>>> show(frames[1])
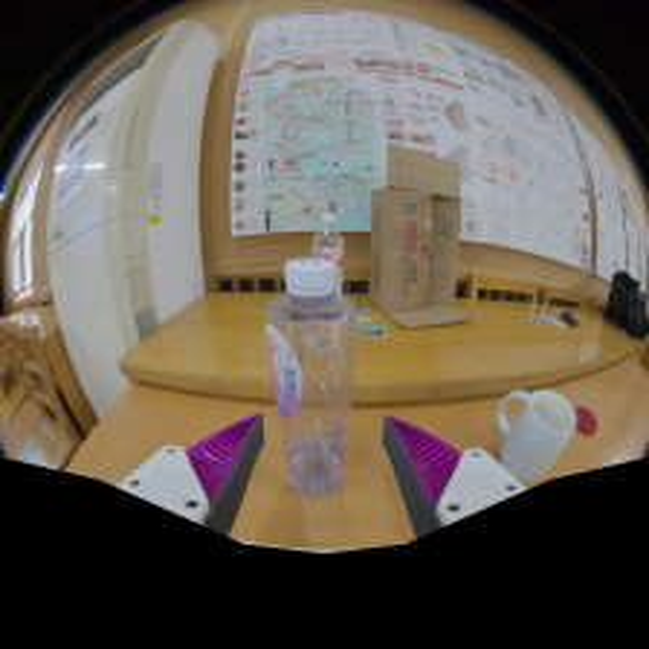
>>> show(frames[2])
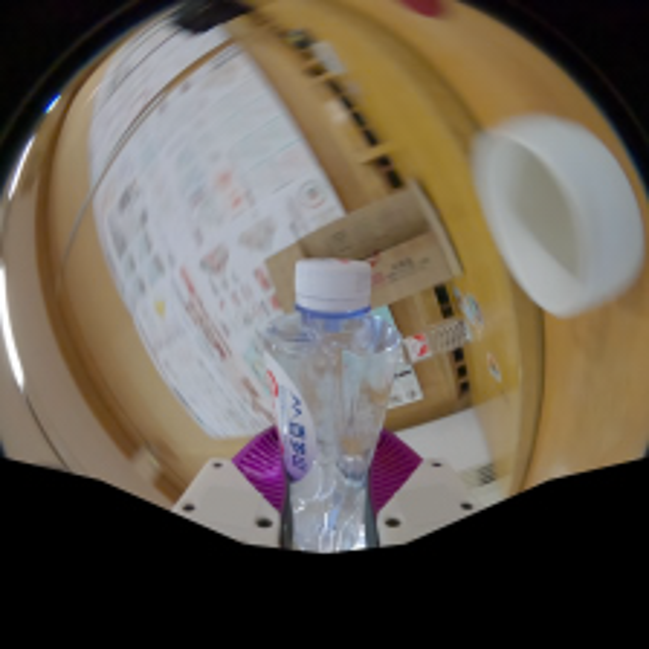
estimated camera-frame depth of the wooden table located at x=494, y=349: 36.6 centimetres
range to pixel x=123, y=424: 169.1 centimetres
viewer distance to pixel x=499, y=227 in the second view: 10.8 centimetres
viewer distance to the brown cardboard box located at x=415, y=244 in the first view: 53.8 centimetres
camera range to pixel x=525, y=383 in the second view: 25.6 centimetres
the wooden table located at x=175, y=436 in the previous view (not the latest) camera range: 28.4 centimetres
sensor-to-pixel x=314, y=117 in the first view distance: 59.6 centimetres
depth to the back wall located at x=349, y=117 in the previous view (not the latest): 59.1 centimetres
